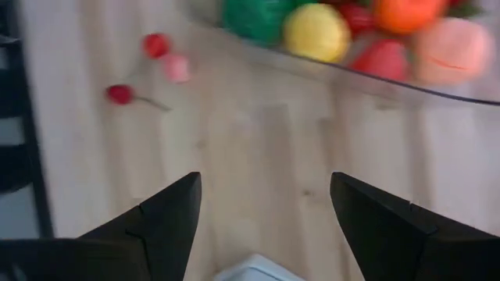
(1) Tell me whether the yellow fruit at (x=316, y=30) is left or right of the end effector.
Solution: right
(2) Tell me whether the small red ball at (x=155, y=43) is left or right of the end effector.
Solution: left
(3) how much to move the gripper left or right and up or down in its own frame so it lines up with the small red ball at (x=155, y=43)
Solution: left by 10.3 centimeters, up by 5.8 centimeters
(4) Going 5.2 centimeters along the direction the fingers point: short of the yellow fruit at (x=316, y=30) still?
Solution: yes
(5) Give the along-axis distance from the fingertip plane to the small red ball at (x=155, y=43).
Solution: about 16.7 centimeters
